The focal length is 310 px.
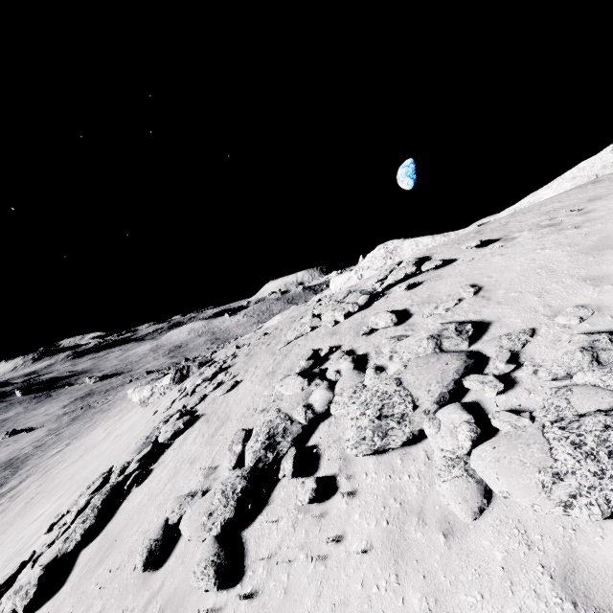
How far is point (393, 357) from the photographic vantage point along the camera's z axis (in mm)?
7371

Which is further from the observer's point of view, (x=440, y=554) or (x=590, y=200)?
(x=590, y=200)

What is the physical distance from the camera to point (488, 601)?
3.39 meters

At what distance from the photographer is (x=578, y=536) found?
3.39 m

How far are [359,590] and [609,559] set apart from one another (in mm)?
2891

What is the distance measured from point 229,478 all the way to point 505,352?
667cm

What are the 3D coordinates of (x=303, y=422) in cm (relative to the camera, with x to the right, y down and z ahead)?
(-8, 290, 764)

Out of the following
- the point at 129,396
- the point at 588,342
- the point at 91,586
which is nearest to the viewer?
the point at 588,342

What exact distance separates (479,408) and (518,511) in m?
1.71

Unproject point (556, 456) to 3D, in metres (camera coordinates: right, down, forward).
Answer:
(3.15, 1.89, 3.87)

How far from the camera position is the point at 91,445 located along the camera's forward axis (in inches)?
1174

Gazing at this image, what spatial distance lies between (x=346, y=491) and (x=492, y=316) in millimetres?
4998

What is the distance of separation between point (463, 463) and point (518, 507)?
816 mm

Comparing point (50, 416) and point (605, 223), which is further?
point (50, 416)

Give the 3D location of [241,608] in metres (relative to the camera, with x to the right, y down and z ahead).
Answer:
(-1.05, 4.91, 4.98)

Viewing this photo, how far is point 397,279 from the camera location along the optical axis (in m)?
13.1

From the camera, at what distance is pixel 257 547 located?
19.1ft

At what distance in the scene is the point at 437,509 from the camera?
4.44 meters

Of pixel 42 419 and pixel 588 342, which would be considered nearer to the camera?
pixel 588 342

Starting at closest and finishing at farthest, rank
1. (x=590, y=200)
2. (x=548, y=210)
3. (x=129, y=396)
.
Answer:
(x=590, y=200), (x=548, y=210), (x=129, y=396)

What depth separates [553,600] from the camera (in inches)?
123

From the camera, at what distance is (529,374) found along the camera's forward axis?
5.01 metres

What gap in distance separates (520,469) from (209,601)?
5.62 metres
